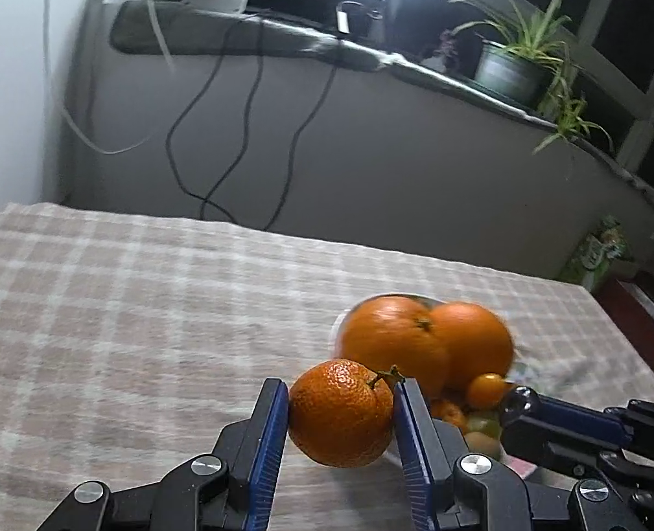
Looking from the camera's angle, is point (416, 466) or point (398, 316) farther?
point (398, 316)

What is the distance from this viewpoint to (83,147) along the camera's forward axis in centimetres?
53.9

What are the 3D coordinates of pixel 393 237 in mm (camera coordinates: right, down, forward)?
(131, -56, 783)

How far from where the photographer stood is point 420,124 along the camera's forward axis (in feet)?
2.124

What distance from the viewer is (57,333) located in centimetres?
22.3

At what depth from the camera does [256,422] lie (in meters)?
0.094

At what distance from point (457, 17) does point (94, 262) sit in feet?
4.649

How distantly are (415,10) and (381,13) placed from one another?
70.9 cm

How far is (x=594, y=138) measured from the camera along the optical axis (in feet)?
5.260

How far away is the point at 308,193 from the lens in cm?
68.7

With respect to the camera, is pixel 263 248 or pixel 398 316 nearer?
pixel 398 316

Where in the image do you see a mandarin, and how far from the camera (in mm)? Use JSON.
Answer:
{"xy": [341, 414], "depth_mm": 113}

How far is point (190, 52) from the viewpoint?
48.8cm

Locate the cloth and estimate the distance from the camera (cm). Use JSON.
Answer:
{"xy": [58, 350], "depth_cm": 21.4}

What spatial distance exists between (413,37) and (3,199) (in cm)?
131.2

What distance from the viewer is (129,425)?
19.4 cm

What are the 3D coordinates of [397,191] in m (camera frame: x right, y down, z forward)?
(0.129, -0.138, 0.719)

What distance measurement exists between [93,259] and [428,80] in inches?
22.31

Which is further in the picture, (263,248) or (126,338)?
(263,248)
